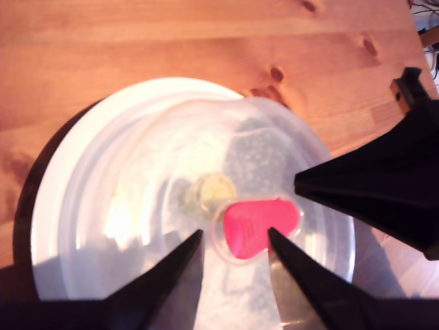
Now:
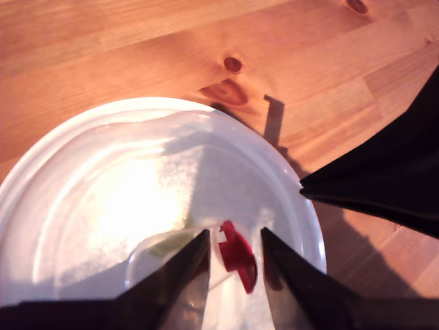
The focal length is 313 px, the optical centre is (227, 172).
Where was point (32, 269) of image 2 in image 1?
[112, 215]
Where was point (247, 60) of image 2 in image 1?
[287, 74]
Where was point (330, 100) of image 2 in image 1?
[345, 121]
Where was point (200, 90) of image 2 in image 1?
[251, 90]
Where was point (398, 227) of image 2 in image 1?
[385, 239]
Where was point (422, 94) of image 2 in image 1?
moved
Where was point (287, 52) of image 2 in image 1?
[317, 74]
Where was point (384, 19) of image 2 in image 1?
[388, 65]
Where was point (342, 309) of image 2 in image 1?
on the gripper
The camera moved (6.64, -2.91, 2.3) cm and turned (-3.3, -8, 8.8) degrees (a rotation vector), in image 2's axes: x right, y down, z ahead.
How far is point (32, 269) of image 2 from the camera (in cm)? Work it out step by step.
In image 1: (112, 215)
Lens distortion: small
With the camera's turn undone = (112, 215) rotated by (3.3, 8, -8.8) degrees = (166, 209)
Parallax in x = 166 - 32 = 134 px
Pixels from centre = 166 - 227 = -61 px
Depth = (focal length * move right - pixels from centre * move ahead) / parallax = (313 * 6.64 - (-61) * 2.3) / 134 = (2078.32 - (-140.3)) / 134 = 2218.62 / 134 = 16.6 cm
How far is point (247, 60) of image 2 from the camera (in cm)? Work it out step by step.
In image 1: (287, 74)
Lens distortion: small
With the camera's turn undone = (287, 74) rotated by (3.3, 8, -8.8) degrees = (317, 38)
Parallax in x = 317 - 247 = 70 px
Pixels from centre = 317 - 227 = 90 px
Depth = (focal length * move right - pixels from centre * move ahead) / parallax = (313 * 6.64 - 90 * 2.3) / 70 = (2078.32 - 207) / 70 = 1871.32 / 70 = 26.7 cm
